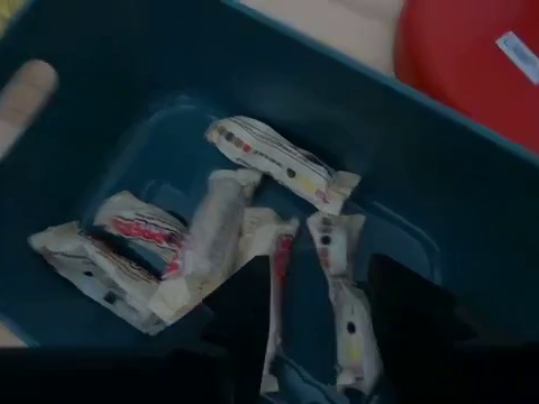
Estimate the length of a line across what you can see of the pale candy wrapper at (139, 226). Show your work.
Physical span ≈ 1.9 cm
Edges: (132, 241), (151, 205)
Span in pixels = √((151 - 132)² + (241 - 205)²) = 41 px
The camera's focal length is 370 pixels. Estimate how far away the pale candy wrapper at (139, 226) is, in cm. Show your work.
Depth = focal length · physical span / span in pixels = 370 · 1.9 / 41 = 17.1 cm
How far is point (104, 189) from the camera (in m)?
0.19
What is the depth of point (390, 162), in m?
0.14
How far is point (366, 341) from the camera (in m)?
0.15
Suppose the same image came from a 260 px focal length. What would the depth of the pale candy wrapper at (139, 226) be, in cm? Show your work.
Depth = focal length · physical span / span in pixels = 260 · 1.9 / 41 = 12.0 cm
